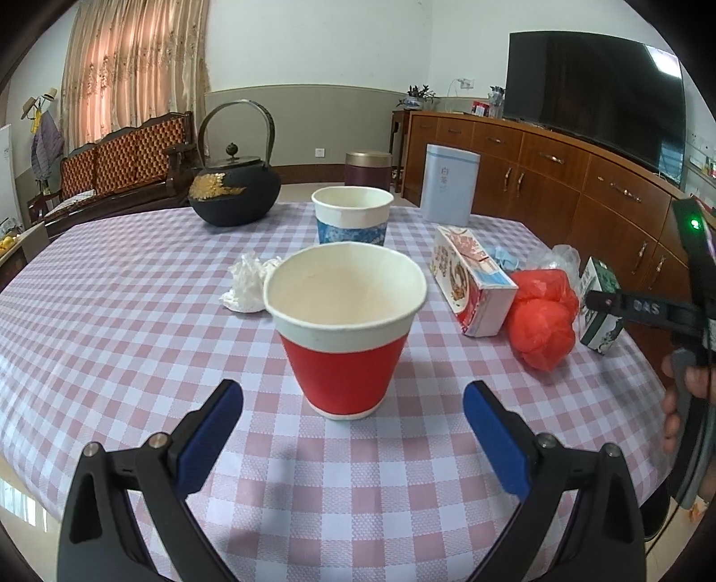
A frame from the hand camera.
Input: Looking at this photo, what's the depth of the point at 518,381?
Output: 16.8 cm
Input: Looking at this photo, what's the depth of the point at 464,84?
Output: 153.2 cm
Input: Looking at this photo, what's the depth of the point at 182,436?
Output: 6.8 cm
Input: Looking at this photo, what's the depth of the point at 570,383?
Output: 16.1 cm
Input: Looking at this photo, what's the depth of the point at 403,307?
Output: 13.1 cm
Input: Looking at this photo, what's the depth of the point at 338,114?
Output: 202.8 cm
